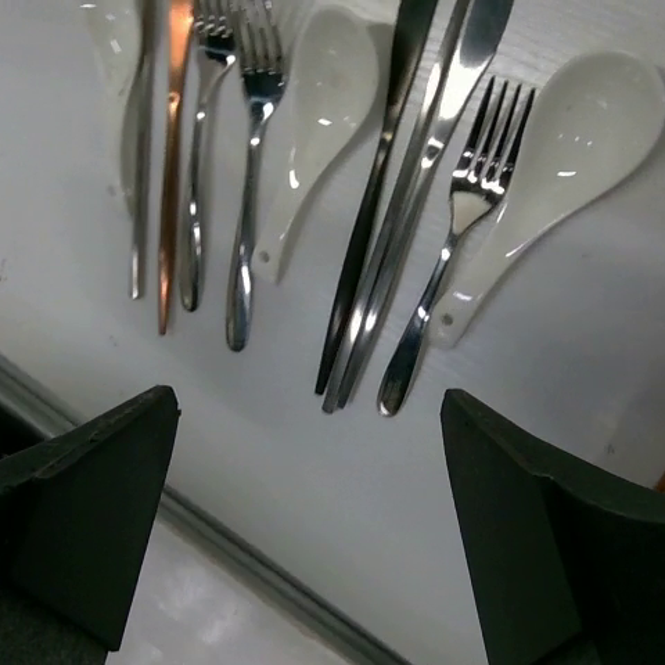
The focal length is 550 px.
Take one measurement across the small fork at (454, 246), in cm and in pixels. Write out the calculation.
Actual size ≈ 16.1 cm
Endpoints: (389, 415), (517, 85)
Apparent size = √((517 − 389)² + (415 − 85)²) = 354 px
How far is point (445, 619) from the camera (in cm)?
30.9
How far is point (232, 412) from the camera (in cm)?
33.8
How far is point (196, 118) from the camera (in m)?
0.283
